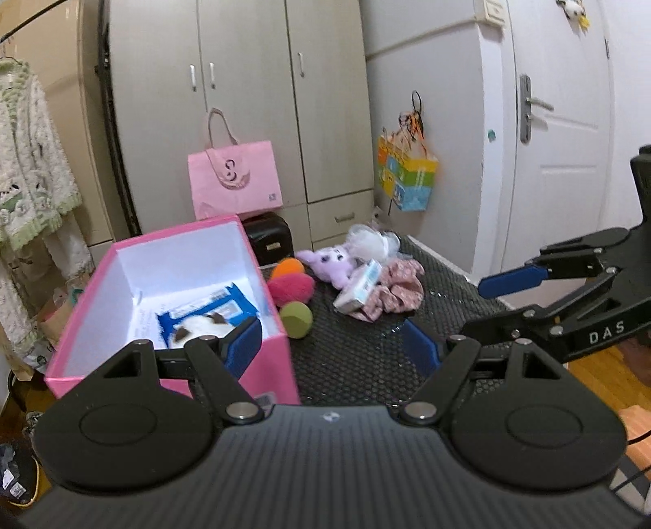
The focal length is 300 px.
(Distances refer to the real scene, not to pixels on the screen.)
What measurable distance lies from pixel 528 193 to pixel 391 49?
766mm

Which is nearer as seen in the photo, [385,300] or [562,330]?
[562,330]

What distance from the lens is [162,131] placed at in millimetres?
919

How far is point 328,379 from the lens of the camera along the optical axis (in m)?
0.294

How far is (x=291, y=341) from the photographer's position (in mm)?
348

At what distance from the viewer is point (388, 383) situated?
28.2cm

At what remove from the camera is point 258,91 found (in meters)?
1.019

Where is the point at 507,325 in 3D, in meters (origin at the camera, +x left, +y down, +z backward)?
(-0.099, 0.040, -0.143)

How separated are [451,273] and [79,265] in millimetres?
1323

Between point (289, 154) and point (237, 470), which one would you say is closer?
point (237, 470)

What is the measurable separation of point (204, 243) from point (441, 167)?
0.811 meters

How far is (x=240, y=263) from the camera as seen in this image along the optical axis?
0.456 meters

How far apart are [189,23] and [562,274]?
4.118ft

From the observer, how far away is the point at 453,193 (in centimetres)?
92.5

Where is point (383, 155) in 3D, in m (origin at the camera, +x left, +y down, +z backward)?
(-0.208, -0.364, -1.097)

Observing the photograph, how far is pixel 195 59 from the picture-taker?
2.833 ft

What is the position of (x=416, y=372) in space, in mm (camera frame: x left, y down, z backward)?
(-91, 126, -289)

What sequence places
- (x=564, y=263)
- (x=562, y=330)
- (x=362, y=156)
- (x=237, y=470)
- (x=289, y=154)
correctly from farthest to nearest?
(x=362, y=156) → (x=289, y=154) → (x=564, y=263) → (x=562, y=330) → (x=237, y=470)

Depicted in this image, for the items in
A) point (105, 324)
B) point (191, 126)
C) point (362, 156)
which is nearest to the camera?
point (105, 324)

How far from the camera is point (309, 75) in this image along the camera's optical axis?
3.521ft

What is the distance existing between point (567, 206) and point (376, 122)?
0.913 metres

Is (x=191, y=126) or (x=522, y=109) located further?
(x=191, y=126)

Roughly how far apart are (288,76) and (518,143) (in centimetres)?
87.0
